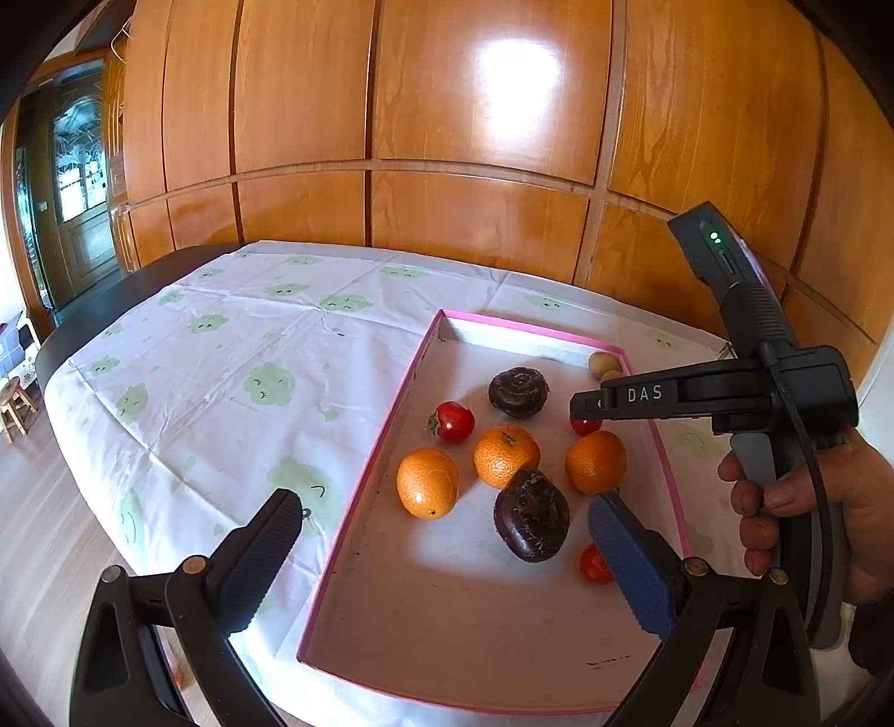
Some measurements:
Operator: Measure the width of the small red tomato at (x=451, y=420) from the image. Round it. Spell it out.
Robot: three centimetres
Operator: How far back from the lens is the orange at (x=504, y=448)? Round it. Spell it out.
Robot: nineteen centimetres
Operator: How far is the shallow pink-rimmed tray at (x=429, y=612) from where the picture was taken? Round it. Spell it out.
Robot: fourteen centimetres
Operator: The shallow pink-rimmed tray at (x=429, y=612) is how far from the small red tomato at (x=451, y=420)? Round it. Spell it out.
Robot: twelve centimetres
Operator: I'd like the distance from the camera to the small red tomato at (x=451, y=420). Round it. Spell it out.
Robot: twenty-two centimetres
